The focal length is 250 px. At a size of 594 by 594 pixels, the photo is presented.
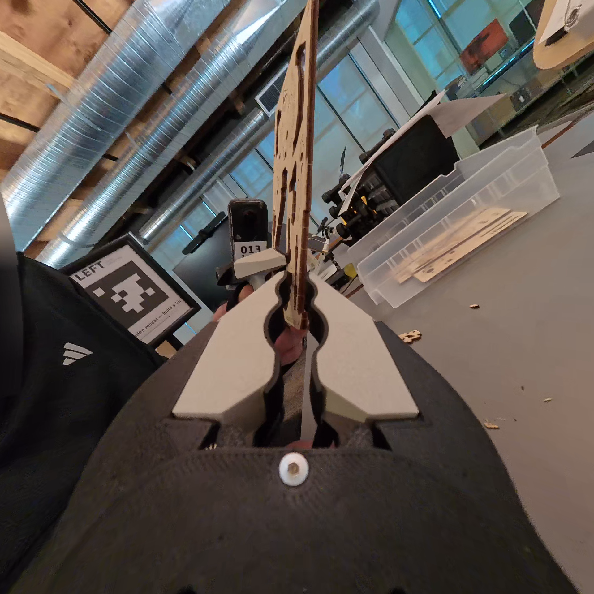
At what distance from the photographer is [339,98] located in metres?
4.47

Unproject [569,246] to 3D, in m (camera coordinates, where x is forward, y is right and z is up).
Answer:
(0.260, 0.284, 0.053)

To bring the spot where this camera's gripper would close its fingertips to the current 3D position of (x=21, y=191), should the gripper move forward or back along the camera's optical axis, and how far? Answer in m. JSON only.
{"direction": "forward", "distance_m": 2.162}

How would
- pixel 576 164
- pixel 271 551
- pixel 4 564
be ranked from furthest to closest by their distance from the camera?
pixel 576 164 > pixel 4 564 > pixel 271 551

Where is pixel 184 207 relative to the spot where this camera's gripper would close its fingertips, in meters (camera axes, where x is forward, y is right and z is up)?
(4.316, -2.023, 1.591)

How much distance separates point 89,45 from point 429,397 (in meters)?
3.71

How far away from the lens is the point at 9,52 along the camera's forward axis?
1764 millimetres

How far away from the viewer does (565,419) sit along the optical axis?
151 millimetres

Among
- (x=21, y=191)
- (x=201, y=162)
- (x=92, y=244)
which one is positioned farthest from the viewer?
(x=201, y=162)

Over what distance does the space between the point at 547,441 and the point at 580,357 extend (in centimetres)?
6.8

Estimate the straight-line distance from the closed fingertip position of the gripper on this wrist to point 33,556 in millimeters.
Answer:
246

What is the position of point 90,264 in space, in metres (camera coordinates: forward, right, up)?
(0.684, -0.568, 0.090)

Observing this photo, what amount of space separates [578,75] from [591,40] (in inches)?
222.14

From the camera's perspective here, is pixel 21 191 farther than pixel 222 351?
Yes

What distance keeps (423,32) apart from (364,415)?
609.5 centimetres

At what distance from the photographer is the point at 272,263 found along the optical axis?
0.17 metres

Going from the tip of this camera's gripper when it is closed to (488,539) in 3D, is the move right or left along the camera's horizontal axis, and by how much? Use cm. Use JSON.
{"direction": "right", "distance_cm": 3.1}

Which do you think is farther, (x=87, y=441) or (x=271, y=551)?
(x=87, y=441)

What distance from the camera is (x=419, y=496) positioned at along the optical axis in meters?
0.05

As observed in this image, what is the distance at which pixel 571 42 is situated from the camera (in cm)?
21.3

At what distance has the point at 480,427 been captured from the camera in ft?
0.20

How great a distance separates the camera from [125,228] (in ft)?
14.32

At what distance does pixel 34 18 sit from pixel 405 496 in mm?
3475

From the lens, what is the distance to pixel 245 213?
0.939 ft

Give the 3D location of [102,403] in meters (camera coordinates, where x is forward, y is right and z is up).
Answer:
(0.245, -0.191, -0.105)

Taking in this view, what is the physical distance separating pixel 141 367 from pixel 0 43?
2.95 m

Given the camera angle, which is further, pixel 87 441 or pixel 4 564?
pixel 87 441
